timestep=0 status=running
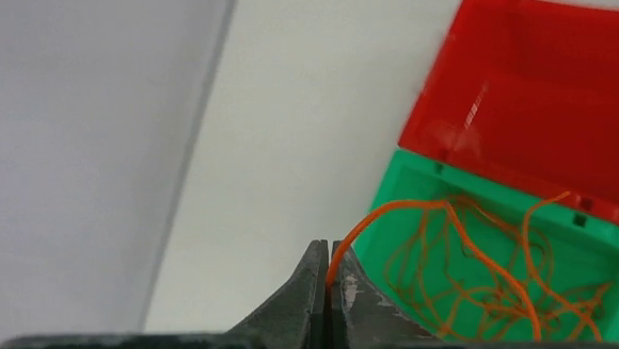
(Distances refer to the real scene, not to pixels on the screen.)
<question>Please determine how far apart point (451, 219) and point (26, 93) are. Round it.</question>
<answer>15 in.</answer>
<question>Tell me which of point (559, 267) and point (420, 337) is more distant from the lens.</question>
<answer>Point (559, 267).</answer>
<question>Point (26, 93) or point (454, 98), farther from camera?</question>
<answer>Point (26, 93).</answer>
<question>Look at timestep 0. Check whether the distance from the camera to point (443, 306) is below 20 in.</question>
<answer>Yes.</answer>
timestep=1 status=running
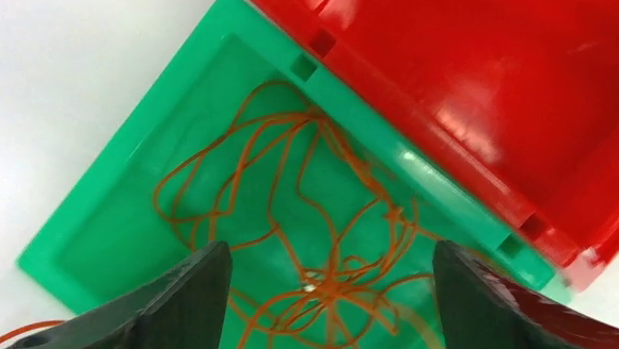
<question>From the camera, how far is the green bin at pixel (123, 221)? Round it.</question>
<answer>7 in.</answer>
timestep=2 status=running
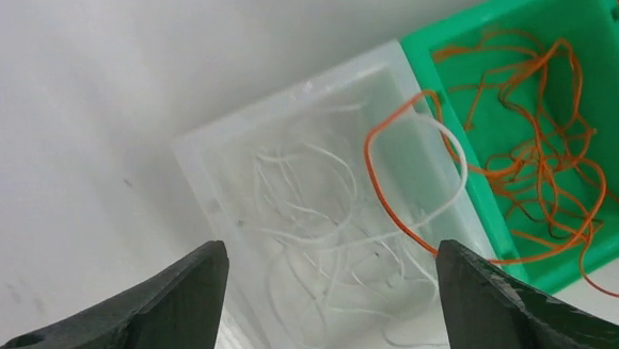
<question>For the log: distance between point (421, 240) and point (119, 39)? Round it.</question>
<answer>9 in.</answer>
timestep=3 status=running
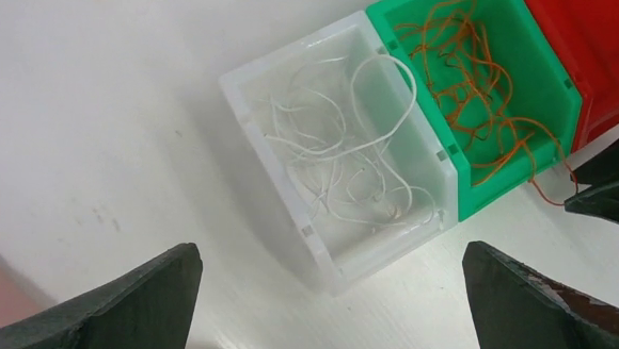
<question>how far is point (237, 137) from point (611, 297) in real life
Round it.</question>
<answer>15 in.</answer>
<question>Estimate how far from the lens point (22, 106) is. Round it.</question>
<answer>15 in.</answer>
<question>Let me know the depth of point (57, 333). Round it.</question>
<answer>3 in.</answer>
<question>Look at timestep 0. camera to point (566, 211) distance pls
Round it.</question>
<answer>10 in.</answer>
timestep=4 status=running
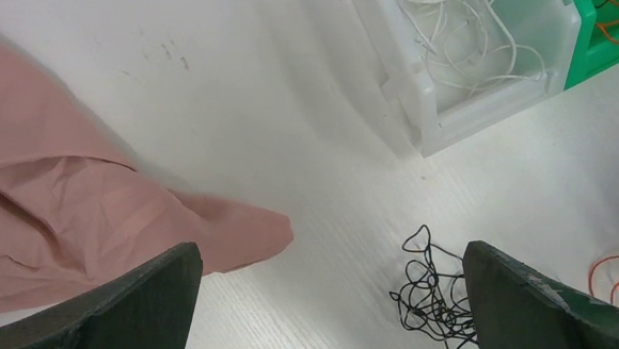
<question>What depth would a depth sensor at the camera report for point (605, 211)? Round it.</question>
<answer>15 in.</answer>
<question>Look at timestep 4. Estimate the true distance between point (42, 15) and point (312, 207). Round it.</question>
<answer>10 in.</answer>
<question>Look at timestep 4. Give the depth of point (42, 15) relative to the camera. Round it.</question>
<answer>14 in.</answer>
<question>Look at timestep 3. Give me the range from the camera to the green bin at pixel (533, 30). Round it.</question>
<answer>14 in.</answer>
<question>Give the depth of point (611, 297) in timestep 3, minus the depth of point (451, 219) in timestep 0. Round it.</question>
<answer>2 in.</answer>
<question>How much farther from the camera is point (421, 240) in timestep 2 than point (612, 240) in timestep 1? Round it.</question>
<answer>4 in.</answer>
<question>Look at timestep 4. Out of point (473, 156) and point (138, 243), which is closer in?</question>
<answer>Point (138, 243).</answer>
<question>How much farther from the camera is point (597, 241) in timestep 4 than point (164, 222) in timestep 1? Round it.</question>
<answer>6 in.</answer>
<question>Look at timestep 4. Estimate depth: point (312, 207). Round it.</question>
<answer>14 in.</answer>
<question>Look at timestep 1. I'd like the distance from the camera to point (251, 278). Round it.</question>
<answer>9 in.</answer>
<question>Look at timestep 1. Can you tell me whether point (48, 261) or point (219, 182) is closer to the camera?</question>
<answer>Point (48, 261).</answer>
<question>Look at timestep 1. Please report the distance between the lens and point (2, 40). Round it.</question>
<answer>9 in.</answer>
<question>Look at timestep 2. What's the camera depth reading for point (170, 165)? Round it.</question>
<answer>11 in.</answer>
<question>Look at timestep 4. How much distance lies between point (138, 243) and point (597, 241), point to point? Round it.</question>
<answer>14 in.</answer>
